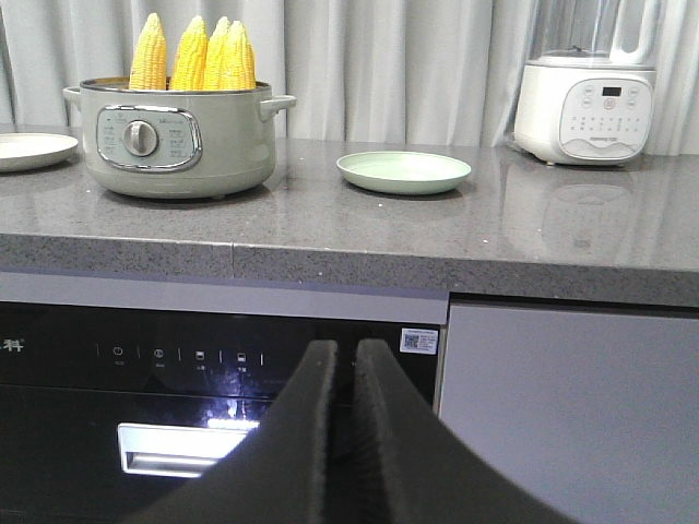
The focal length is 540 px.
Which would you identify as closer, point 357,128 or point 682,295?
point 682,295

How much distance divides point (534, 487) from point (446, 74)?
2.522 ft

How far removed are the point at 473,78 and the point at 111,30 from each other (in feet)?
2.39

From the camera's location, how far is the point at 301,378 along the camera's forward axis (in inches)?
3.86

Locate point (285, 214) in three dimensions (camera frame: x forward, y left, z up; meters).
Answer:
(0.644, 0.076, 0.038)

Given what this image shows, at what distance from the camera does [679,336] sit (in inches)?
21.77

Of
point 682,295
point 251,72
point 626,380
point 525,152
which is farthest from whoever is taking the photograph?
point 525,152

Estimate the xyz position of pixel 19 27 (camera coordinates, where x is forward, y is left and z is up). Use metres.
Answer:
(1.102, 0.666, 0.443)

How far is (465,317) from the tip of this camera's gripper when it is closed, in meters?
0.46

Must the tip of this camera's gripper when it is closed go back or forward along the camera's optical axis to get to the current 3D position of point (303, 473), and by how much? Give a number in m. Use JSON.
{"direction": "back", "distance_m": 0.050}

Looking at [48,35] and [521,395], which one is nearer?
[521,395]

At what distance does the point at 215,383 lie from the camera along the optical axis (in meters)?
0.62

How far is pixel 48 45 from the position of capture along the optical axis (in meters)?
1.11

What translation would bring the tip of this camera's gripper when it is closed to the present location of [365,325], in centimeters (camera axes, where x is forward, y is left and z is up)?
(45.5, -1.7, -5.5)

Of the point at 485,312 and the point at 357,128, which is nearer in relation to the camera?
the point at 485,312

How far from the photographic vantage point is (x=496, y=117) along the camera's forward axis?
1.10 metres

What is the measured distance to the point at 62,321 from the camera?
59.9 cm

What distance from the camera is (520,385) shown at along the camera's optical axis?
0.59m

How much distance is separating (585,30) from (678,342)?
640 millimetres

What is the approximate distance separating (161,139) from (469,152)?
24.87 inches

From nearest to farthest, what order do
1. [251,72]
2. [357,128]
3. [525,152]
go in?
[251,72] < [525,152] < [357,128]

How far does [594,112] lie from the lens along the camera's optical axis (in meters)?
0.88

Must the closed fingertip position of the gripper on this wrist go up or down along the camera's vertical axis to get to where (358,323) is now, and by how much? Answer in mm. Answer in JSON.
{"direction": "down", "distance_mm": 52}

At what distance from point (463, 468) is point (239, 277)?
498 mm

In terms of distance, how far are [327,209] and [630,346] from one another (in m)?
0.36

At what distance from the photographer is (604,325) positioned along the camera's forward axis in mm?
553

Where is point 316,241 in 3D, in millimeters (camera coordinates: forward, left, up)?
(564, 34, 5)
